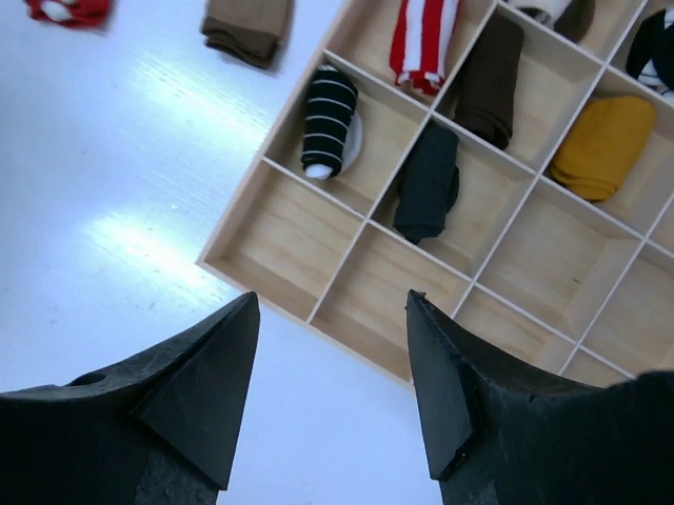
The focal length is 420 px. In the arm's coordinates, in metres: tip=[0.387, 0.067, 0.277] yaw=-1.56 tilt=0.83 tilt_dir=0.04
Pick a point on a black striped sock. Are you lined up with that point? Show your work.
Black striped sock: at (333, 94)
Spot straight below the gripper: (353, 257)
Offset right in the picture ≈ -0.015 m
Offset up in the picture ≈ 0.145 m
Picture right, in the arm's axes = (cos(yaw), sin(yaw)) = (cos(-1.56), sin(-1.56)) = (0.011, -1.000)
Picture up, in the arm's axes = (-sin(yaw), cos(yaw)) = (1.000, 0.011)
Move = offset right × picture right + offset up × picture up = -0.015 × (0.011, -1.000) + 0.145 × (1.000, 0.011) = (0.145, 0.017) m
Goal = tip + move = (0.387, 0.067) + (0.145, 0.017) = (0.532, 0.084) m
Distance to move = √(0.145² + 0.017²) = 0.146 m
Lined up (within 0.02 m)? 0.146 ≥ 0.02, so no
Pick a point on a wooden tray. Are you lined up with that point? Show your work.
Wooden tray: at (562, 279)
Spot straight below the gripper: (353, 257)
Offset right in the picture ≈ 0.208 m
Offset up in the picture ≈ -0.021 m
Picture right, in the arm's axes = (cos(yaw), sin(yaw)) = (cos(-1.56), sin(-1.56)) = (0.011, -1.000)
Picture up, in the arm's axes = (-sin(yaw), cos(yaw)) = (1.000, 0.011)
Move = offset right × picture right + offset up × picture up = 0.208 × (0.011, -1.000) + (-0.021) × (1.000, 0.011) = (-0.019, -0.208) m
Goal = tip + move = (0.387, 0.067) + (-0.019, -0.208) = (0.368, -0.141) m
Distance to move = √((-0.019)² + (-0.208)²) = 0.209 m
Lined up (within 0.02 m)? 0.209 ≥ 0.02, so no
